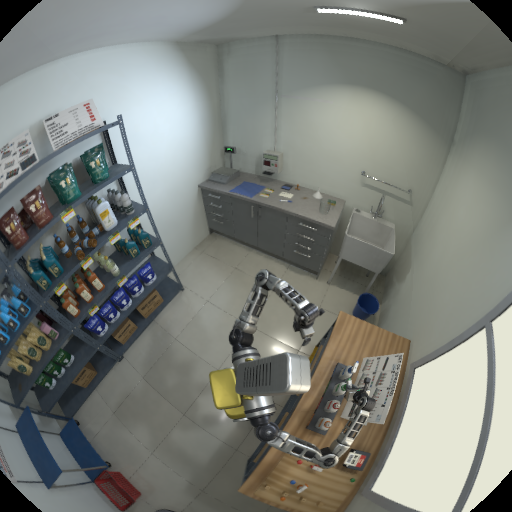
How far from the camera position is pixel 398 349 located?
107.2 cm

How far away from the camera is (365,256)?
1.87 metres

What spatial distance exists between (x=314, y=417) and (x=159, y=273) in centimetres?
198.6

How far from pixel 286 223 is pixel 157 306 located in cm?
181.1

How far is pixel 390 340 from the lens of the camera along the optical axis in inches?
44.45

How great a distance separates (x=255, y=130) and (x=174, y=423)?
338.6cm

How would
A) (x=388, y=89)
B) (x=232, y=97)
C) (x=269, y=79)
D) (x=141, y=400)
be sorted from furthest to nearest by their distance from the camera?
(x=232, y=97)
(x=269, y=79)
(x=141, y=400)
(x=388, y=89)

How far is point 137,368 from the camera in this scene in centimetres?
169.9

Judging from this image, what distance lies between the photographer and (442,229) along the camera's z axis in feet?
3.81

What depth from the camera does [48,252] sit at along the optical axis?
3.199 feet

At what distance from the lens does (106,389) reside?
145.6cm

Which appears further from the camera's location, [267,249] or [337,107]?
[267,249]

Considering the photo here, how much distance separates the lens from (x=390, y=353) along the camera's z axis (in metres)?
1.06

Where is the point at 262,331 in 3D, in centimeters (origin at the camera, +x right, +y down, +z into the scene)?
(7.0, 81.7, 207.0)

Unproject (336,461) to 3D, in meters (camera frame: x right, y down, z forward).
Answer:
(0.317, 0.809, 0.444)

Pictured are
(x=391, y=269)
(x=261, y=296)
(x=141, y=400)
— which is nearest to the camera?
(x=261, y=296)

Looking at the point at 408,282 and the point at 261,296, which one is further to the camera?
the point at 408,282

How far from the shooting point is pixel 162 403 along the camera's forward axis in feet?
4.83

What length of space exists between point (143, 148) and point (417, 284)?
289.8 cm

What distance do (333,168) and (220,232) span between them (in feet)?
6.23

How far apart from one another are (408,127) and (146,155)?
2615 mm

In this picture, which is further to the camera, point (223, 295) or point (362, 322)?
point (223, 295)

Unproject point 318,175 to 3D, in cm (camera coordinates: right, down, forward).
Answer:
(74.6, -96.1, 219.0)
